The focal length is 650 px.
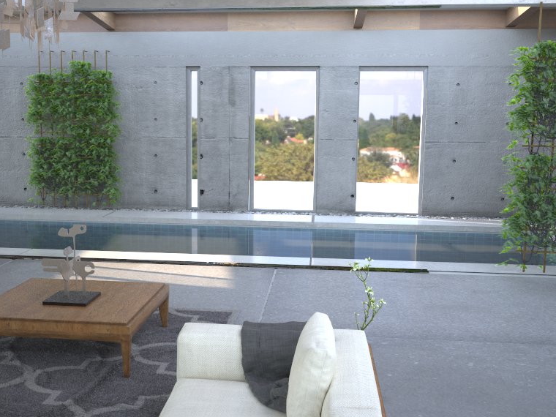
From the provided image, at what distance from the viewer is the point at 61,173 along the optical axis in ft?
36.4

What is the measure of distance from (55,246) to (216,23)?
16.0 ft

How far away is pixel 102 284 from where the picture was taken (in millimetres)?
4775

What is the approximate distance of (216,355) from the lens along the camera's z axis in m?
3.23

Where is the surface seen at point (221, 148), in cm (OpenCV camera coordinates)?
(-98, -103, 1114)

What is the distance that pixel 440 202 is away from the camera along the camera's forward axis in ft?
36.1

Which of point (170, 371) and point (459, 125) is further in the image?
point (459, 125)

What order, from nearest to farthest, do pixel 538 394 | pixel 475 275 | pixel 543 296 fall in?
1. pixel 538 394
2. pixel 543 296
3. pixel 475 275

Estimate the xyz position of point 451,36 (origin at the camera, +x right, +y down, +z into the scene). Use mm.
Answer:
(2806, -2790, 10656)

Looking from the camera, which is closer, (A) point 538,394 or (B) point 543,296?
(A) point 538,394

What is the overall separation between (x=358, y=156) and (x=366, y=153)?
15 centimetres

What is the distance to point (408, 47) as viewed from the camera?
10722 mm

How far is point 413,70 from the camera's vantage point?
10.8 meters

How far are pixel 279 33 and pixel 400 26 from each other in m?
1.98

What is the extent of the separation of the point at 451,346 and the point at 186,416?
8.20ft

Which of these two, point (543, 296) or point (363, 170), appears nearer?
point (543, 296)

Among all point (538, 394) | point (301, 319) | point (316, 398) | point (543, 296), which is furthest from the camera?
point (543, 296)

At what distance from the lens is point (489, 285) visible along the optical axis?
6.45 metres

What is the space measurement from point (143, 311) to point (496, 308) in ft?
10.2

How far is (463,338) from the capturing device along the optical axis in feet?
15.9

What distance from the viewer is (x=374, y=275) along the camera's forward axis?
22.2 feet

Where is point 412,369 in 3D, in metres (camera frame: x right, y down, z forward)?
(0.86, 1.03, 4.21)

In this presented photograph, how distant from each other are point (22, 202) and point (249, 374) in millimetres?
9474
